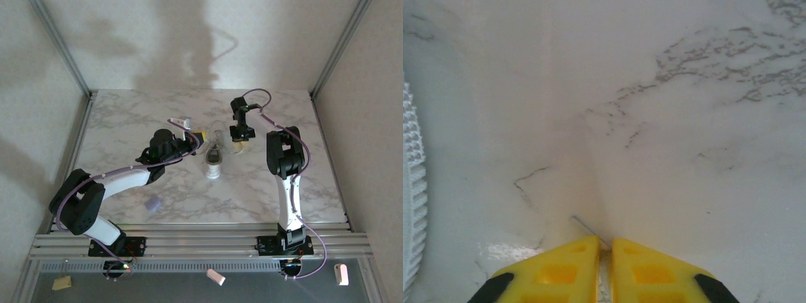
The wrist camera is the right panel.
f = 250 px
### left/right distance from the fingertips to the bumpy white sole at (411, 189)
68 millimetres left

